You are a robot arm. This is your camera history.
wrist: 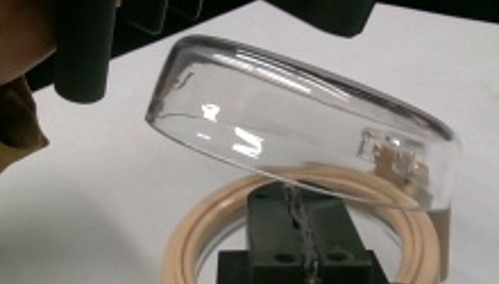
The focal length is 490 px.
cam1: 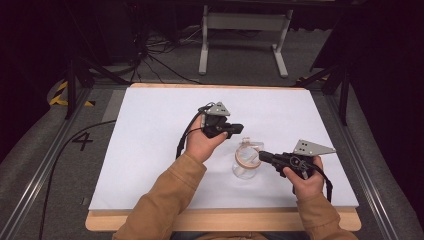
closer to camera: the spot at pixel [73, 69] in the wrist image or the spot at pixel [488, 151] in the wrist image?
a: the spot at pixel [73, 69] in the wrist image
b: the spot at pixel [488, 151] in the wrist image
a
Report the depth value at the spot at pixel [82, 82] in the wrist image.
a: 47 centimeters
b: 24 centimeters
b
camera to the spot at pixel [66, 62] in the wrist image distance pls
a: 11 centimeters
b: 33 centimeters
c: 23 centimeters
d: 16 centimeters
c
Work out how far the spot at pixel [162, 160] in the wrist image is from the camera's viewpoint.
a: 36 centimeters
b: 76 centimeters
a
